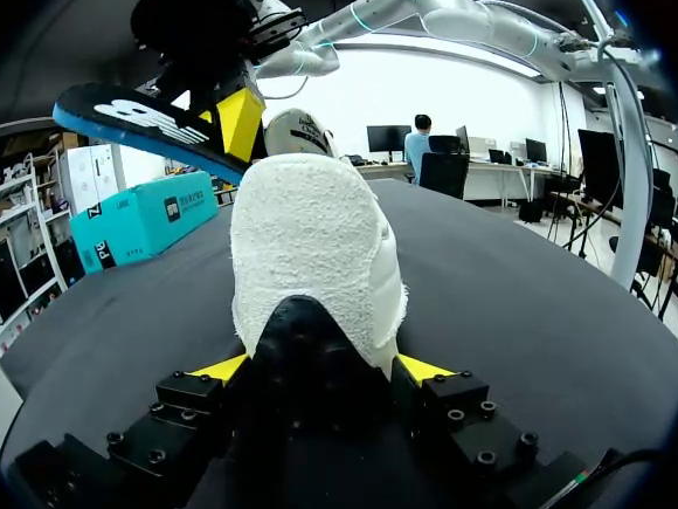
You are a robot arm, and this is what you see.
Question: Give me the depth of the spot at pixel (333,133). Use centimeters. Just the number.
Answer: 297.2

Question: Find the depth of the spot at pixel (260,352). Use centimeters. Just the number.
Answer: 8.1

Question: what depth is the spot at pixel (214,93) at
Use centimeters. Just the number.
Answer: 11.0

Question: Measure the straight-line distance from the spot at pixel (347,105) to the spot at pixel (379,300). Use centimeters. Just the number.
Answer: 338.9

Question: Checking: how far is the spot at pixel (347,105) from my camera right now (centimeters)? Just the number.
Answer: 283.9

Question: Can you tell how far the spot at pixel (442,302) is from the camera (centimeters)? Just the number.
Answer: 18.7

